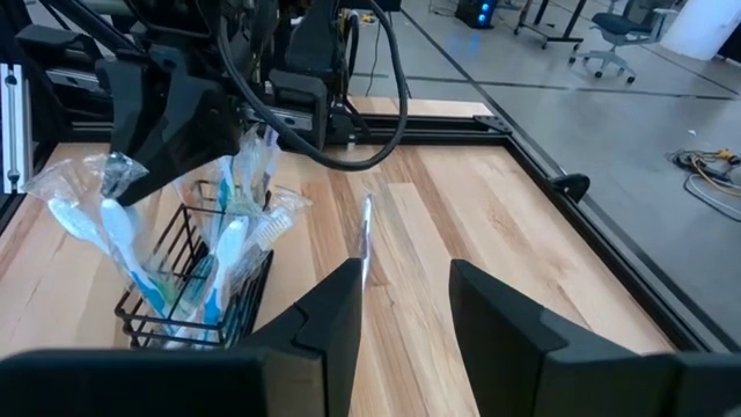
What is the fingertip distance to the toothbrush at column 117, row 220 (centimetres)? 17.9cm
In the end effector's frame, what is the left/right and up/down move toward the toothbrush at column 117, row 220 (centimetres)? left 15.0cm and down 2.3cm
